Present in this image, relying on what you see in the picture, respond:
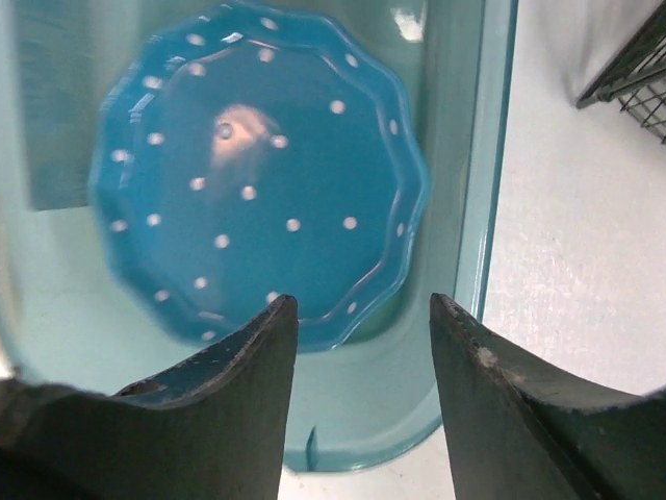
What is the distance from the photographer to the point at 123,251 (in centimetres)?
27.7

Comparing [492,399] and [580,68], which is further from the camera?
[580,68]

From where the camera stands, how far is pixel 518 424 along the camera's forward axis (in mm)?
62

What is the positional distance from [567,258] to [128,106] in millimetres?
277

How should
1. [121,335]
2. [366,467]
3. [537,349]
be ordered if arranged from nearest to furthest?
[366,467] < [537,349] < [121,335]

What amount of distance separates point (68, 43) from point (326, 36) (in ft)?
0.48

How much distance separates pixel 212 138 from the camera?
26.4 centimetres

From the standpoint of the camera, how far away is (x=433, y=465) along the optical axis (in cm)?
30.0

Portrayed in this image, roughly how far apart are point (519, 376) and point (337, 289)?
0.18 m

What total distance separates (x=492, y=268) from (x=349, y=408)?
0.400 feet

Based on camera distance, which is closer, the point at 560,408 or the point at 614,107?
the point at 560,408

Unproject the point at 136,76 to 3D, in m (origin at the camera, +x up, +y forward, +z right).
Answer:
(0.099, 0.263, -0.111)

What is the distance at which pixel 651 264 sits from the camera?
0.26 meters

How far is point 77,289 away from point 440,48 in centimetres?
29.1

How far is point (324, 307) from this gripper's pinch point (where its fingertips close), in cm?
11.2

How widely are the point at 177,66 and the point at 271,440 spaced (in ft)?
0.75

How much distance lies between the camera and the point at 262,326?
0.11 meters

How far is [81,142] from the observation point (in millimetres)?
272

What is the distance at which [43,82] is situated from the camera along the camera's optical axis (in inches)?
9.76

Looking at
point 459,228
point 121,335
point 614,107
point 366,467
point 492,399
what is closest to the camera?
point 492,399

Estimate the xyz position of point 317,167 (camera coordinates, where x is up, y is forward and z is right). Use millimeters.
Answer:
(46, 250, -8)

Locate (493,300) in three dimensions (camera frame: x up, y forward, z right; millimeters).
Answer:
(-32, 276, 102)

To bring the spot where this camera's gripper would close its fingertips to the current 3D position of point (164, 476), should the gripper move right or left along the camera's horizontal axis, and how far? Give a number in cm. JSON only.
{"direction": "left", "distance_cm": 3.2}

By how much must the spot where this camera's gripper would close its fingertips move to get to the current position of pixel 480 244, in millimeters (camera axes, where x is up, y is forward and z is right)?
(20, 43, 54)

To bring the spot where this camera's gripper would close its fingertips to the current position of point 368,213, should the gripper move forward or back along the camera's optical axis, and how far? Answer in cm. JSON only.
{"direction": "forward", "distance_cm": 9.6}

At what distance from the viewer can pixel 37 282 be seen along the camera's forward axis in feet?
0.82

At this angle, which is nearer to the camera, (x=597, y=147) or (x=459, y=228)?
(x=459, y=228)
